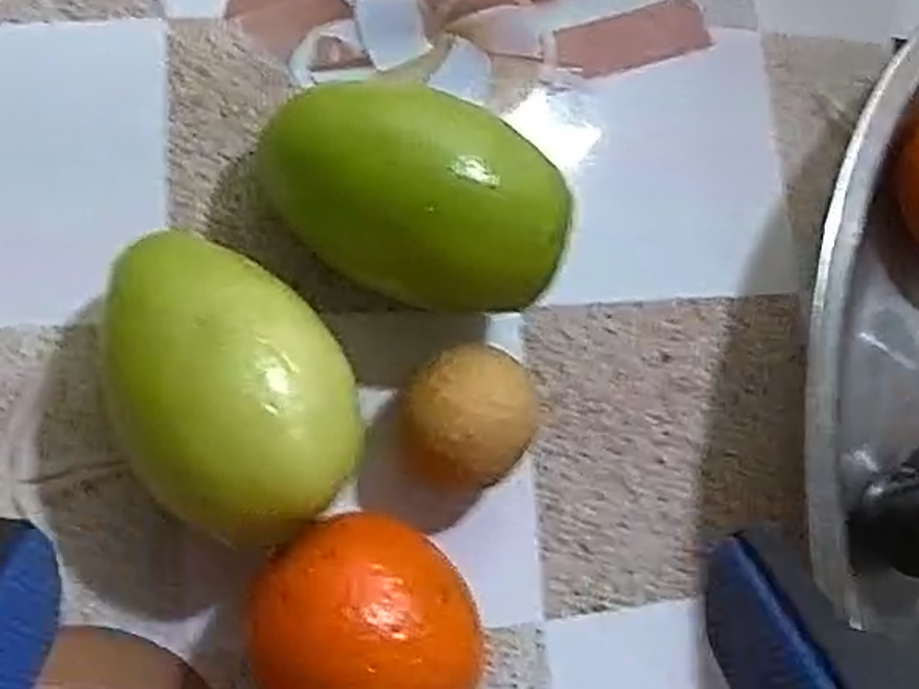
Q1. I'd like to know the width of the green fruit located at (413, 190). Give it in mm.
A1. around 35 millimeters

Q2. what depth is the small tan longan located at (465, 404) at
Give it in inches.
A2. around 6.3 inches

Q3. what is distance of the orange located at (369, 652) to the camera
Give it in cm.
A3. around 13.6 centimeters

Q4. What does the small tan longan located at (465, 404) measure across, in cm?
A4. around 2.5 centimeters

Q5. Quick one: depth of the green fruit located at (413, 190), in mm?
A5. around 156 millimeters

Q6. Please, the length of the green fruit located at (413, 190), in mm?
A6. around 55 millimeters

